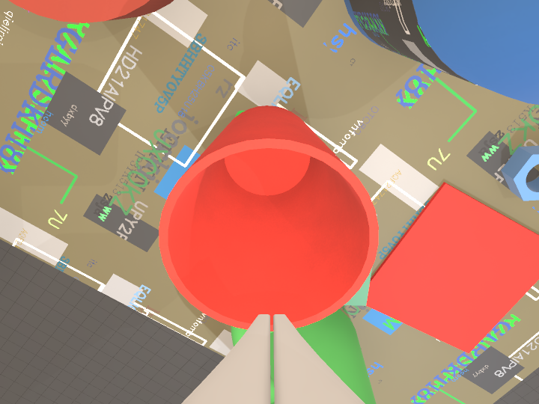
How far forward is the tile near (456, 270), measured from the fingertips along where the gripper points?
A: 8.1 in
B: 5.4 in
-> B
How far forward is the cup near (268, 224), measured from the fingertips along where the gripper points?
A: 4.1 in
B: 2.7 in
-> A
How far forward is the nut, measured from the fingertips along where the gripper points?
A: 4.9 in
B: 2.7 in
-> A
